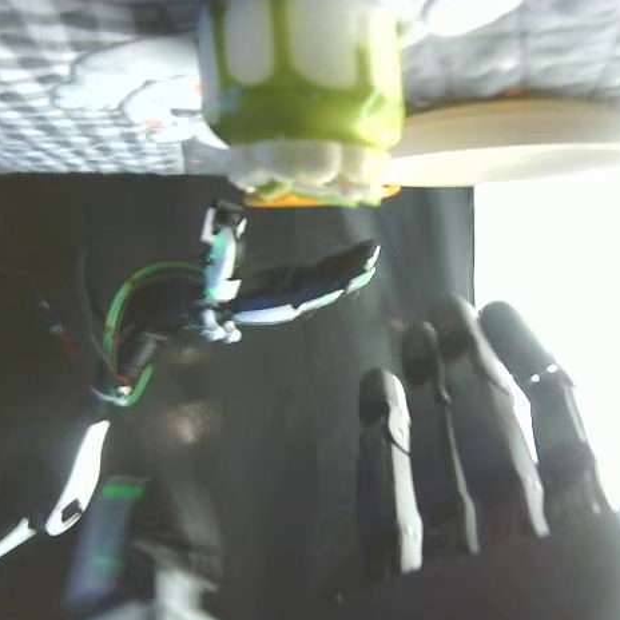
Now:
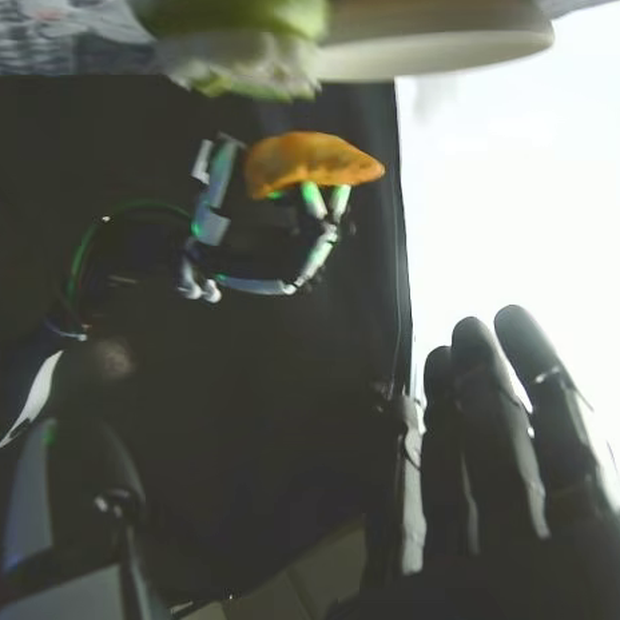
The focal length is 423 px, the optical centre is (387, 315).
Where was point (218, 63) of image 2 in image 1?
[280, 170]
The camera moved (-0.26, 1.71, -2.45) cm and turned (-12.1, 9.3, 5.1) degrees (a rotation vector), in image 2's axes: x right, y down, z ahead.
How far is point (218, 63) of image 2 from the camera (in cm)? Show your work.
Match in image 1: (280, 170)
Lens distortion: too large to triangulate
Estimated depth ≈ 13.7 cm
